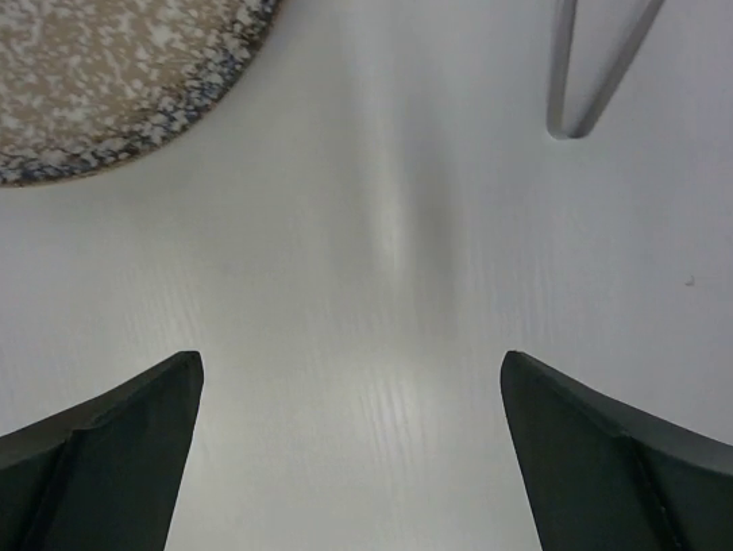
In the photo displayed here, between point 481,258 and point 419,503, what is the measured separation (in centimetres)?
13.5

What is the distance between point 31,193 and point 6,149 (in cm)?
2.3

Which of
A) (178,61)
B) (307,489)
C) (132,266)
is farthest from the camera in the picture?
(307,489)

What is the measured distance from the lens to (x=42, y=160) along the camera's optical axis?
22.9 centimetres

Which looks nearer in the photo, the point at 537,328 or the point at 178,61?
the point at 178,61

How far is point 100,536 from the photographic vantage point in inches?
3.52

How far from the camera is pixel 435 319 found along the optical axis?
0.27 metres

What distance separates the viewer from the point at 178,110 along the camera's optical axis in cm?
23.0

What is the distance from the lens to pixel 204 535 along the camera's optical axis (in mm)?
276

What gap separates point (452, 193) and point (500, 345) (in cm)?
8.0

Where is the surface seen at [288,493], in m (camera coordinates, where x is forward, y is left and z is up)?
(0.275, 0.042, -0.116)

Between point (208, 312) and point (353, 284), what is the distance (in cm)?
7.3

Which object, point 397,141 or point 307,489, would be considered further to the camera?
point 307,489

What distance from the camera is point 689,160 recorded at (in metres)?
0.26

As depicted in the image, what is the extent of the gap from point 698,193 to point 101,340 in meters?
0.30

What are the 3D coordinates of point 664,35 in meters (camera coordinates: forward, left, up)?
(0.252, -0.140, 0.112)

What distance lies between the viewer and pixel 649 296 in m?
0.27

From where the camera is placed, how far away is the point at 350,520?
0.917 ft

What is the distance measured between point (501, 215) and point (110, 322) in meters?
0.20

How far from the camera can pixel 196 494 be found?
0.27m

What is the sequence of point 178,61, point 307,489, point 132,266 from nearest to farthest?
point 178,61 < point 132,266 < point 307,489

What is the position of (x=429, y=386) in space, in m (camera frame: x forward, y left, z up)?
(0.271, -0.033, -0.057)
